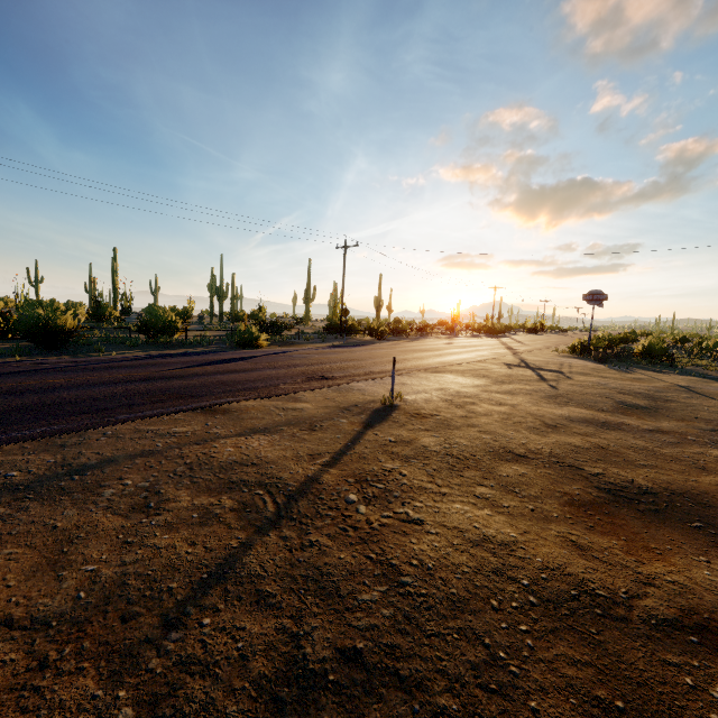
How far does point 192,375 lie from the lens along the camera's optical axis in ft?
33.6

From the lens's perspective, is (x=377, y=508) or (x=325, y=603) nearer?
(x=325, y=603)

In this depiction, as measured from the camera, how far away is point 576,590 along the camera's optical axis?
3.00 metres

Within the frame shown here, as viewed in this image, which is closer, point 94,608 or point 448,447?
point 94,608

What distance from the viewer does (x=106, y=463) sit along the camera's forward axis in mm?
4453

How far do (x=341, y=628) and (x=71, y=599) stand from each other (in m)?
1.91

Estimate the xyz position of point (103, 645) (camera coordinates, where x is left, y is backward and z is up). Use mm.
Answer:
(1573, -2213, -1767)

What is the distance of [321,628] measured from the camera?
2.41m

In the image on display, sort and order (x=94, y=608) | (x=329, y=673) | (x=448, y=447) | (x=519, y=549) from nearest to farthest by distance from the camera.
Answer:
(x=329, y=673) → (x=94, y=608) → (x=519, y=549) → (x=448, y=447)

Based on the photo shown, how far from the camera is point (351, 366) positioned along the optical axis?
13617 mm

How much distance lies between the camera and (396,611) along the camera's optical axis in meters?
2.60

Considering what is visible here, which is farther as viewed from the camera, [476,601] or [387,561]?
[387,561]

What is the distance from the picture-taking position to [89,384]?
332 inches

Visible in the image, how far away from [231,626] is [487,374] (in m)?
13.4

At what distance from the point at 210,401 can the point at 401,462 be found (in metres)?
4.38

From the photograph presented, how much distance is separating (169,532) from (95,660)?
48.1 inches

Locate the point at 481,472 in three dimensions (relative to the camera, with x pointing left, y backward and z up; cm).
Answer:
(-176, -514, -163)

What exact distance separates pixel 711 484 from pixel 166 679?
738 cm

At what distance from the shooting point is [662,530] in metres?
4.14

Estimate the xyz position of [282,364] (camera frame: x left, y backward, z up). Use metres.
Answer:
(2.85, -13.31, -0.19)

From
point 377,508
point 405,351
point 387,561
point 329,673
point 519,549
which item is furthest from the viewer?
point 405,351

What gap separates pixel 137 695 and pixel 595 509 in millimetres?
4824

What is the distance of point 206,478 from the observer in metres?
4.30
